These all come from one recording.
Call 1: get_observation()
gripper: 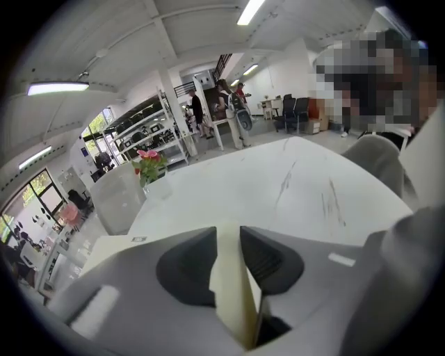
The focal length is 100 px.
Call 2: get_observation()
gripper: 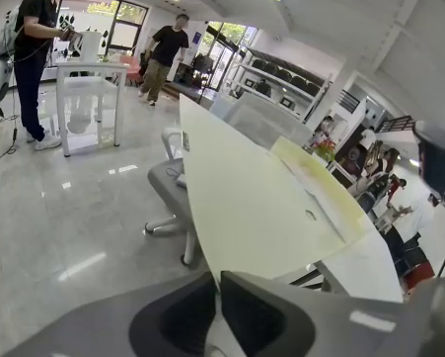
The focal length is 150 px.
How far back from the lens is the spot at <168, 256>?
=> 76.0 cm
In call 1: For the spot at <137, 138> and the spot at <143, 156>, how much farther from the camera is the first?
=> 192.7 cm
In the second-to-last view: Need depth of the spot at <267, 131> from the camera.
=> 318.0 cm
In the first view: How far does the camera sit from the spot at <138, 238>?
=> 18.9 cm
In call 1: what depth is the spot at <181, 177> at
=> 39.6 cm
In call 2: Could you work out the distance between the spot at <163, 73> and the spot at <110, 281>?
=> 326.1 cm
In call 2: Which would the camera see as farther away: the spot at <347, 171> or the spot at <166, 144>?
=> The spot at <347, 171>
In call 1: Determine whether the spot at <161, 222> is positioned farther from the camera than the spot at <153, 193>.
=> No
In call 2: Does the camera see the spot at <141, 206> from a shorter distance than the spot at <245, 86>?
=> Yes
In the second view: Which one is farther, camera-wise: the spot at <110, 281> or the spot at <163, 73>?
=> The spot at <163, 73>
